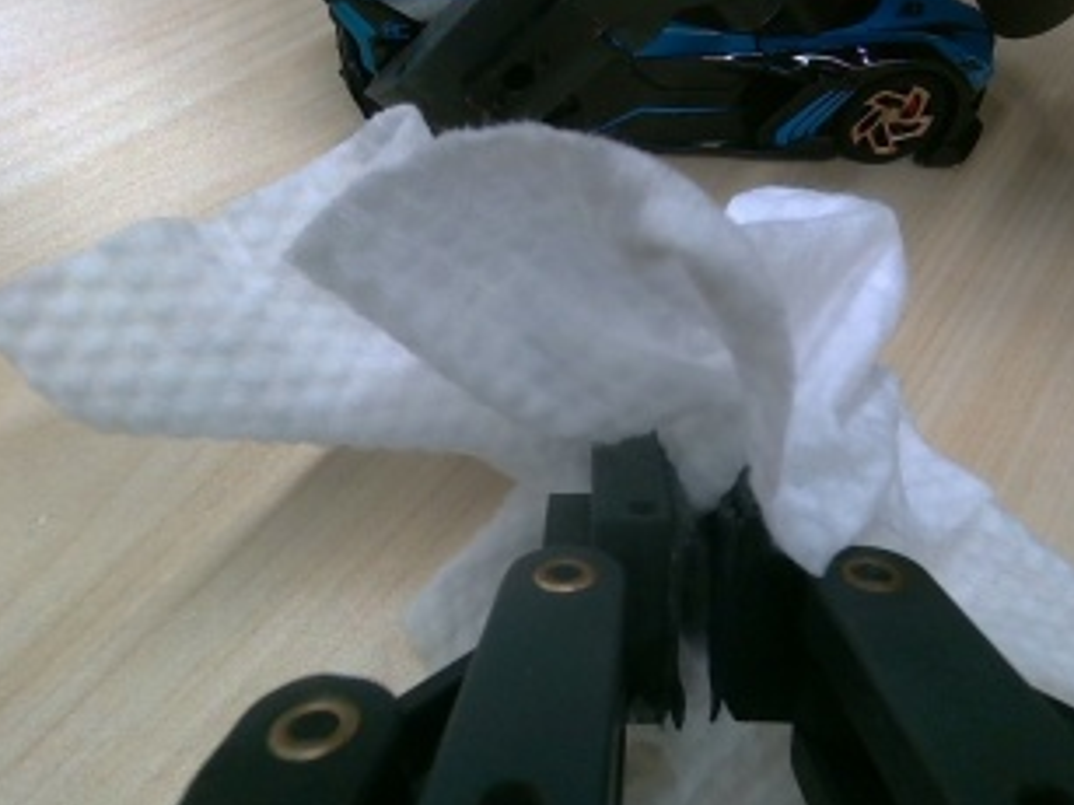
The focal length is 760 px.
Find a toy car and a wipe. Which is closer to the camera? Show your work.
Toy car: at (809, 71), depth: about 14.5 cm
Wipe: at (481, 292), depth: about 8.6 cm
Compare the depths: 8.6 < 14.5
Closer: wipe
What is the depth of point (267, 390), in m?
0.086
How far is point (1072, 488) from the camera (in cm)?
12.6
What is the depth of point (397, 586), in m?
0.105
